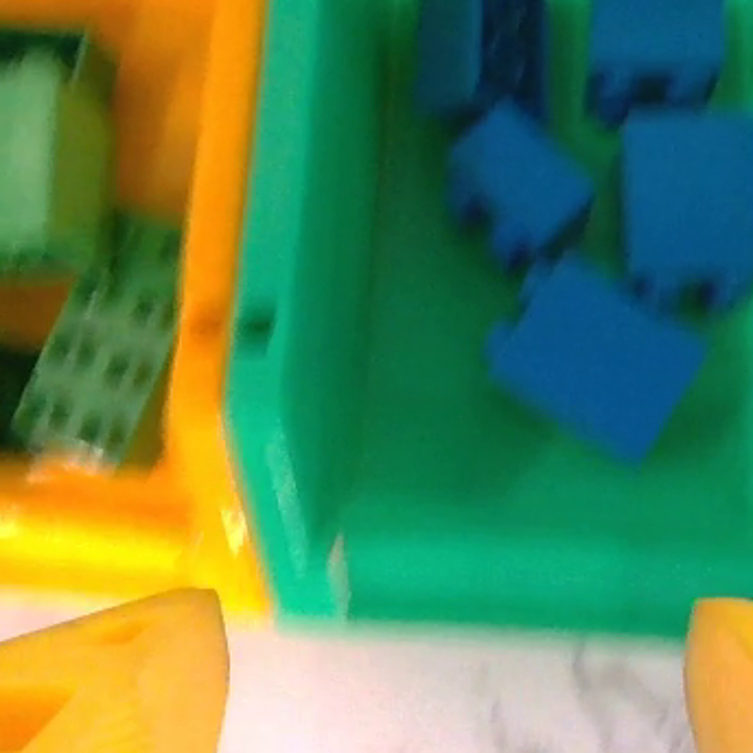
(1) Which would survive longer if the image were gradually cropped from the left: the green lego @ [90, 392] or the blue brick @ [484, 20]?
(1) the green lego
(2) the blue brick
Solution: (2)
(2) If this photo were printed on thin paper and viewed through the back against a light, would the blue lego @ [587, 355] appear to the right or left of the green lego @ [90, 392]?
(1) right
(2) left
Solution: (2)
